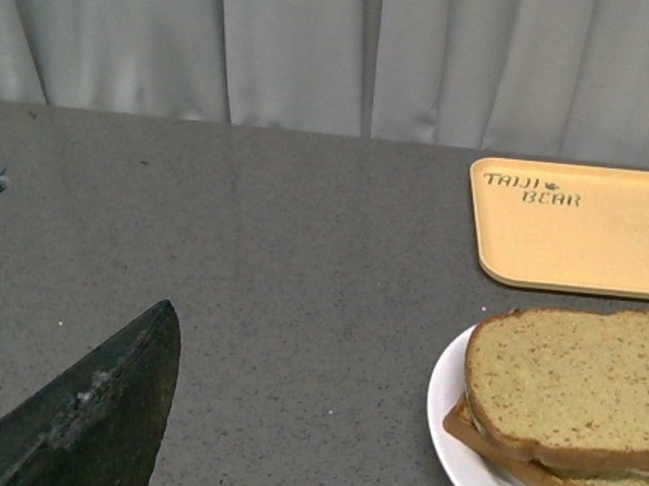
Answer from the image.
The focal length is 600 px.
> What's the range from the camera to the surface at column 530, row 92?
About 680 mm
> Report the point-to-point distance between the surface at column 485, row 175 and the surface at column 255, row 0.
About 332 mm
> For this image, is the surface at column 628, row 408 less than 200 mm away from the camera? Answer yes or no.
No
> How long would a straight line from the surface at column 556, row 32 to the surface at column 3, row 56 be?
About 688 mm
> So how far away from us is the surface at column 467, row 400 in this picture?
About 363 mm
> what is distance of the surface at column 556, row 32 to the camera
About 633 mm
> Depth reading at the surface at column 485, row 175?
About 694 mm
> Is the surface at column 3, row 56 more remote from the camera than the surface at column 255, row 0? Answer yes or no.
Yes
